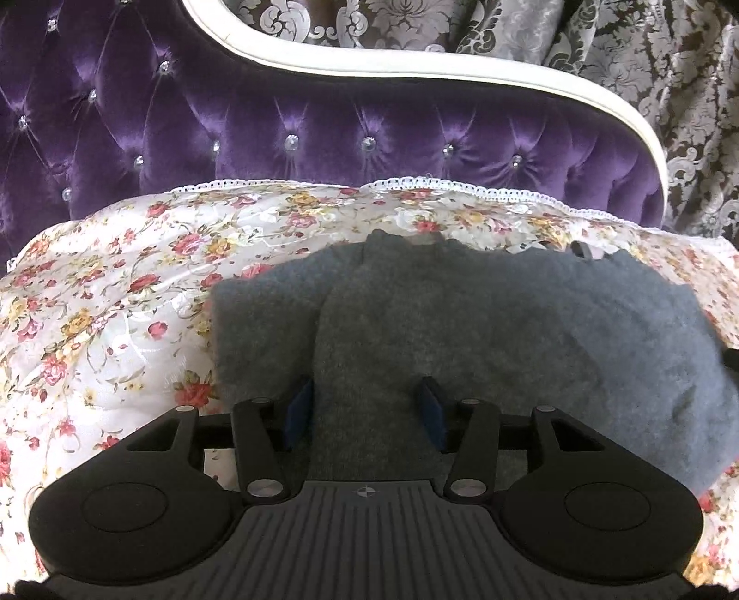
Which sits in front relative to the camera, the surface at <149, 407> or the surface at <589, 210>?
The surface at <149, 407>.
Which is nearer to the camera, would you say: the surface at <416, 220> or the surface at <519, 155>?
The surface at <416, 220>.
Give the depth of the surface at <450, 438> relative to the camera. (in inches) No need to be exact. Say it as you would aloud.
Four inches.
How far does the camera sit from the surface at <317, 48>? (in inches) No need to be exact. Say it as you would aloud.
Twelve inches.
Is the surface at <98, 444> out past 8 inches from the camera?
No.
